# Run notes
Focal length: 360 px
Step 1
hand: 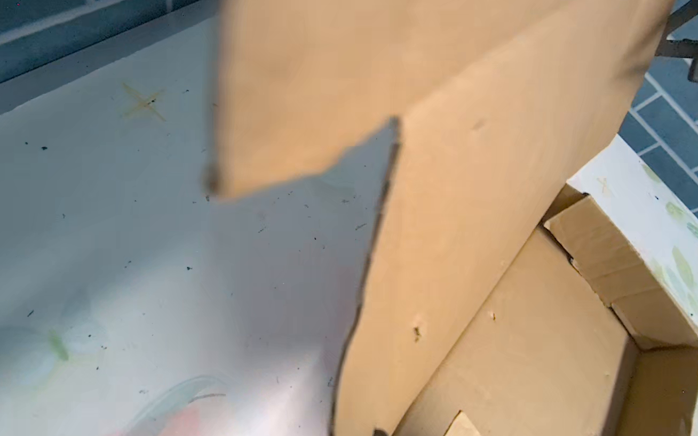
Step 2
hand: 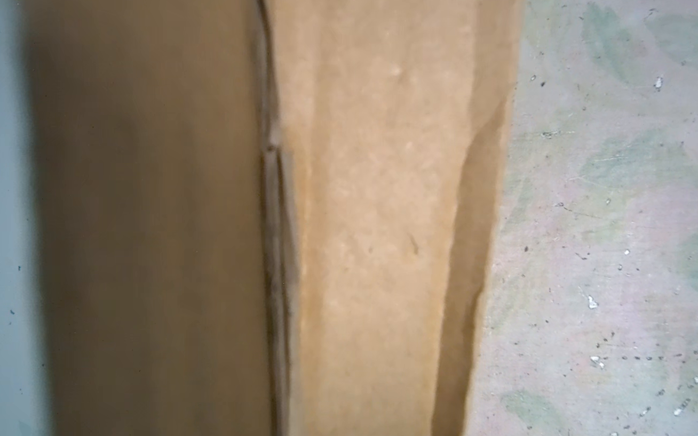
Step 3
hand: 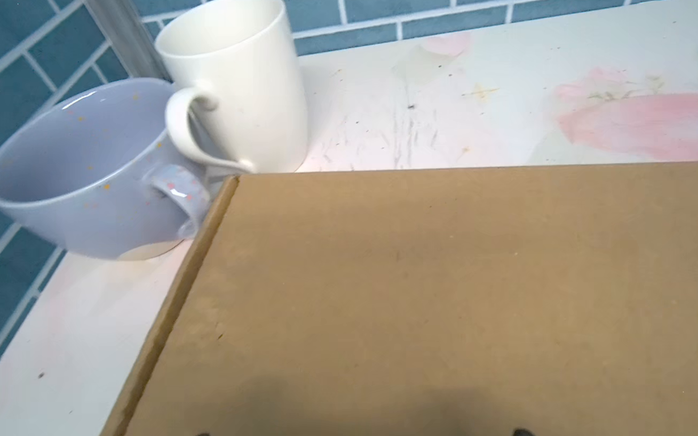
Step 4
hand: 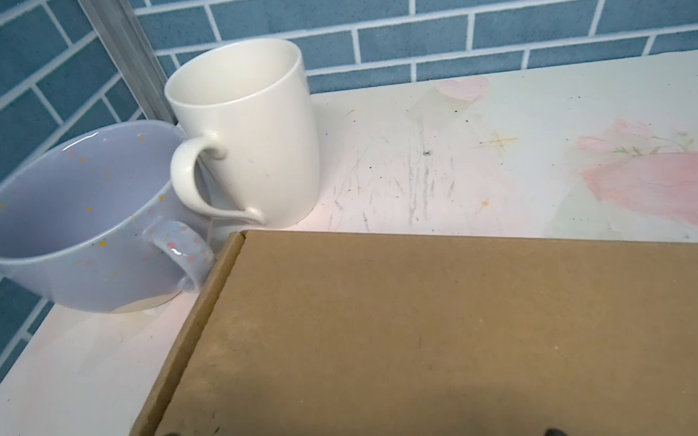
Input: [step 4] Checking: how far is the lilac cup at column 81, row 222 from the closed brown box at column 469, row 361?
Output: 26.6 cm
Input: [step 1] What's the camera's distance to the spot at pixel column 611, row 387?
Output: 30.4 cm
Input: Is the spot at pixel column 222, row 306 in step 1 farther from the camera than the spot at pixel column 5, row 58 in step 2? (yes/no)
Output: no
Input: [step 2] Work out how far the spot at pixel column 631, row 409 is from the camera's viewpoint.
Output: 19.3 cm
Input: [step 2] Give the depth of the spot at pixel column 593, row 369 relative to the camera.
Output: 19.7 cm
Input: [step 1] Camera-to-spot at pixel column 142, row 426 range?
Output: 18.2 cm
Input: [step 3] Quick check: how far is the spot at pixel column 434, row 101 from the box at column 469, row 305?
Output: 22.7 cm
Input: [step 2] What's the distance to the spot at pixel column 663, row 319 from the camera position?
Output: 19.0 cm
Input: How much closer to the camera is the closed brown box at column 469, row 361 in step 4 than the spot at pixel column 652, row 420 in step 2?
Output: 6.0 cm
